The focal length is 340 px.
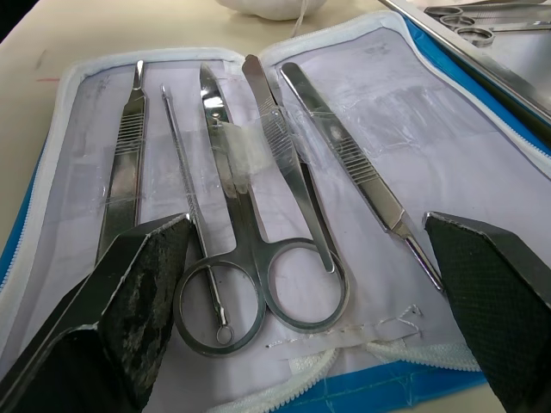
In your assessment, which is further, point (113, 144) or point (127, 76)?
point (127, 76)

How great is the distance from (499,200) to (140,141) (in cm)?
12.7

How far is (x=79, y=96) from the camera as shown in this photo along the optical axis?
15.0 cm

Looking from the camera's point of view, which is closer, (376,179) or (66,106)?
(376,179)

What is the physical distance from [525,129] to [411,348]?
9.8cm

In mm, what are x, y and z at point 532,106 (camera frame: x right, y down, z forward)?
(98, -37, 127)

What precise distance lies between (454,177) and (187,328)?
0.095 meters

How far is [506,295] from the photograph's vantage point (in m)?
0.064

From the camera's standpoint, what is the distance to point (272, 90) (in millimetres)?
150

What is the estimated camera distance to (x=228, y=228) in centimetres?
10.5

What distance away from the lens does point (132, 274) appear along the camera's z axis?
0.063 metres

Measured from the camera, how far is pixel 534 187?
0.106m

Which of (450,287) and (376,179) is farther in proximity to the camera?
(376,179)

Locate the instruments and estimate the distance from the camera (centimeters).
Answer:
(247, 225), 10.5 centimeters

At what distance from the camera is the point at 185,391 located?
0.257 ft

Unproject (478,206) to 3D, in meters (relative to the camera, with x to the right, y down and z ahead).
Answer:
(0.063, 0.001, 0.104)

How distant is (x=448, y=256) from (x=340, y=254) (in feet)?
0.093

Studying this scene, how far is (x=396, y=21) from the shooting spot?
7.00 inches
